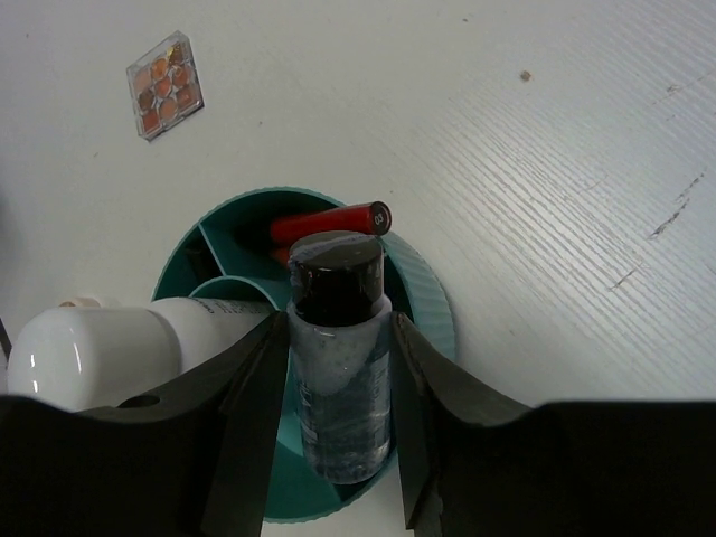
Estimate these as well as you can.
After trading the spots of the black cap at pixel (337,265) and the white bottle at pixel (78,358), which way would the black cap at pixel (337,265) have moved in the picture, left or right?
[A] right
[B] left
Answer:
B
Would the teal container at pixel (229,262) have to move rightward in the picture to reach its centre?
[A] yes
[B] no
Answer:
A
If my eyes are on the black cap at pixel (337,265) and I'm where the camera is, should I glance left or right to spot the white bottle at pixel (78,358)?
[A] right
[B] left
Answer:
B
